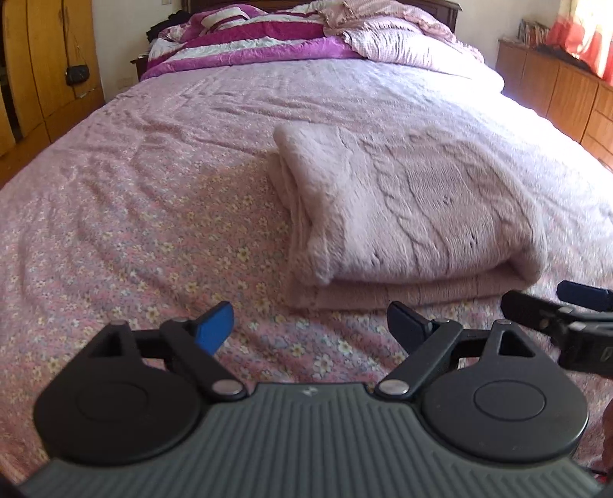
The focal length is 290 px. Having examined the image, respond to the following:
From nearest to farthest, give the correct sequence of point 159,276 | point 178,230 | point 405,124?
1. point 159,276
2. point 178,230
3. point 405,124

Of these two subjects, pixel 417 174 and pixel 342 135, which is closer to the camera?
pixel 417 174

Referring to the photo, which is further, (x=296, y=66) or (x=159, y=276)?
(x=296, y=66)

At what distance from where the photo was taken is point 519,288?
19.0 centimetres

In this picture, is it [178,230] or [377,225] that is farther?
[178,230]

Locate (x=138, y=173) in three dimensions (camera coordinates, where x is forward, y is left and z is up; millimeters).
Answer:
(320, 225, 81)

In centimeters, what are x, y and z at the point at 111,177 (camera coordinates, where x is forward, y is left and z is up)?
(31.7, 27.3, 8.0)

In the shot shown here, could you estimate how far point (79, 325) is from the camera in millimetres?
155

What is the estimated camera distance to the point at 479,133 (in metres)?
0.473

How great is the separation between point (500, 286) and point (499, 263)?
0.061ft

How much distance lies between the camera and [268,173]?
289mm

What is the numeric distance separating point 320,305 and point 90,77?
2.915 m

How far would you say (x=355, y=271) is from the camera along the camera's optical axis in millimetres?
155

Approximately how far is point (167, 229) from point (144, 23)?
2.584 metres

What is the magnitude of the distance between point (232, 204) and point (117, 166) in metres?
0.235

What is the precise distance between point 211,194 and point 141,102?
667 mm

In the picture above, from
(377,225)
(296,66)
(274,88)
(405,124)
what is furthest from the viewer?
(296,66)

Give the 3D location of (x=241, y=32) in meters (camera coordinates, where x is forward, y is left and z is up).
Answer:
(1.370, 0.417, 1.224)

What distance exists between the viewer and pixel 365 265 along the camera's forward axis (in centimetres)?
15.4

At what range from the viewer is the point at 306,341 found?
0.171 metres

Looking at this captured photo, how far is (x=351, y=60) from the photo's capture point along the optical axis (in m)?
1.107

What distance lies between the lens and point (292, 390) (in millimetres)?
60

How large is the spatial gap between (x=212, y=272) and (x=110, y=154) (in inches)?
14.38
